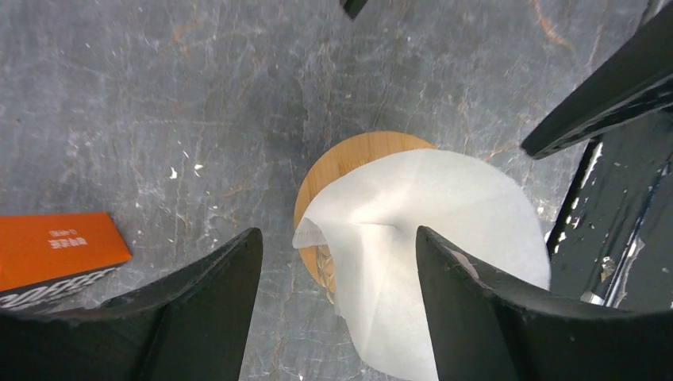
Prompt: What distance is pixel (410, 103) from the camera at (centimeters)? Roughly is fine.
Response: 32

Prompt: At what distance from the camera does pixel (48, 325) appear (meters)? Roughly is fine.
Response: 0.04

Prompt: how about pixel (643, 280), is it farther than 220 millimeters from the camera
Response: Yes.

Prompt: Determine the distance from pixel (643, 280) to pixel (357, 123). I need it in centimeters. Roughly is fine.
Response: 30

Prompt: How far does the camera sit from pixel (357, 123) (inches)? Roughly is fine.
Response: 13

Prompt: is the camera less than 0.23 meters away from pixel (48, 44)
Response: No.

